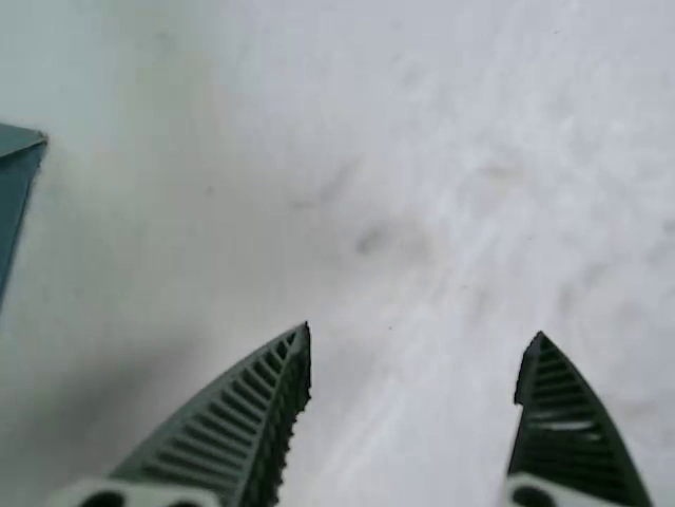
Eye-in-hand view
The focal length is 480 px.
- How much distance separates the camera from the surface at (137, 137)?
- About 0.155 m
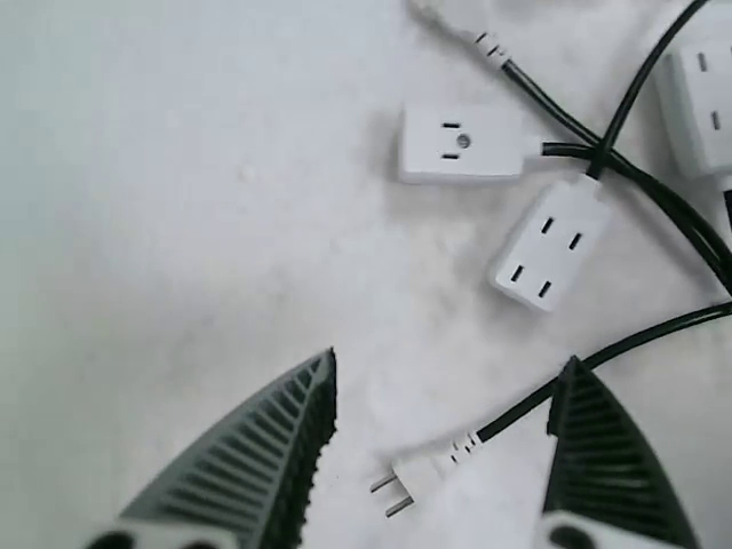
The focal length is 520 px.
- How much distance separates the camera from the surface at (30, 455)?
- About 0.246 m
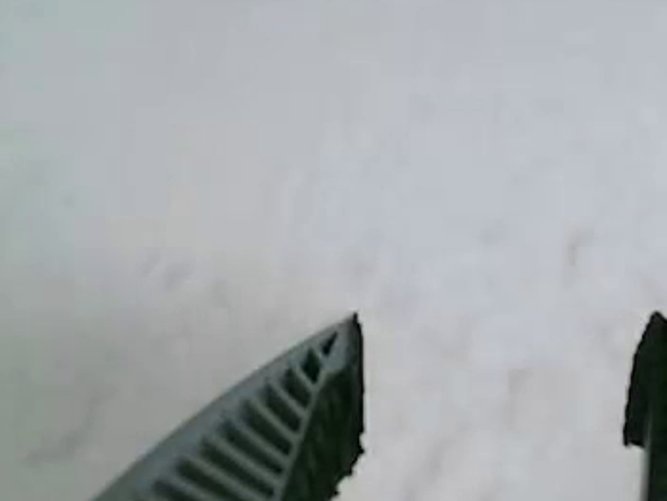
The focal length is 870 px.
- How much distance separates the camera from the surface at (169, 73)?
- About 0.269 m
